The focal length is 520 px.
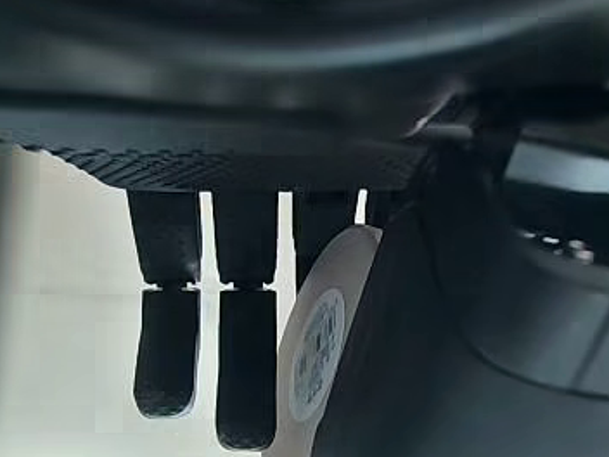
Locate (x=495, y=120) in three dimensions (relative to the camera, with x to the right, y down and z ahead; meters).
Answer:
(0.020, -0.011, 0.058)

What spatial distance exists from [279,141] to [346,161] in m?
0.020

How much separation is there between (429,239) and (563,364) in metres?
0.019

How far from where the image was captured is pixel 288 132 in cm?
6.3

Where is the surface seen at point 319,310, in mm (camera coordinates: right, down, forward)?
(4, 20, 127)

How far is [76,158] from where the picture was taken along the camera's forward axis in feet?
0.275

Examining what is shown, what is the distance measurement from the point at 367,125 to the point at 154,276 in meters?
0.112

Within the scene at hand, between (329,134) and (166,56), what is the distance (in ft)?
0.067

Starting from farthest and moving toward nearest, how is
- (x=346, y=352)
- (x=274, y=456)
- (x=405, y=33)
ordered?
(x=274, y=456) > (x=346, y=352) > (x=405, y=33)

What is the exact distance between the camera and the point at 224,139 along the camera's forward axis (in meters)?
0.067

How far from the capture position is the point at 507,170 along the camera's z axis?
0.183ft

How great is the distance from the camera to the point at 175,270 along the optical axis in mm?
156

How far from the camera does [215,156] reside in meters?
0.083

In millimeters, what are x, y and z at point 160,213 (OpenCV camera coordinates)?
(-39, -4, 142)

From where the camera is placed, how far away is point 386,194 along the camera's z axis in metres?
0.131

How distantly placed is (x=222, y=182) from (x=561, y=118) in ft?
0.222

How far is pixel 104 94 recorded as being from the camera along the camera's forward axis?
5.7 centimetres

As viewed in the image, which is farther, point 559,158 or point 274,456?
point 274,456

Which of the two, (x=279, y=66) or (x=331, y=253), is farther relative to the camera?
(x=331, y=253)

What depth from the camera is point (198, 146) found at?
0.070m

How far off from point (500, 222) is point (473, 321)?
0.011 meters

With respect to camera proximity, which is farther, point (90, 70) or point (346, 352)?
point (346, 352)

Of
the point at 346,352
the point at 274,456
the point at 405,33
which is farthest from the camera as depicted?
the point at 274,456
